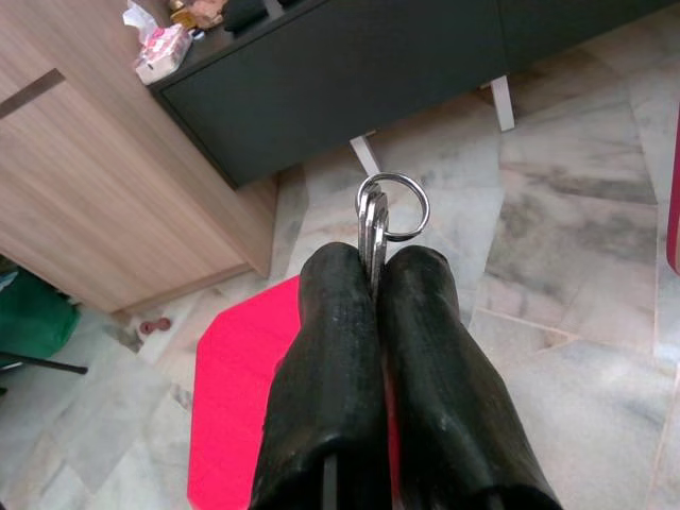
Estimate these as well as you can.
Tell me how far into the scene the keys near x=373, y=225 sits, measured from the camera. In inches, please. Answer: approximately 3.7 inches
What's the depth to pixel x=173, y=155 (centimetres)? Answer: approximately 101.7 centimetres
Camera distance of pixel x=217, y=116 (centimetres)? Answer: approximately 105.0 centimetres
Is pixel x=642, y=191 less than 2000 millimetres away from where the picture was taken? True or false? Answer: true
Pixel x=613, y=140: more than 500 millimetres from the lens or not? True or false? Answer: true
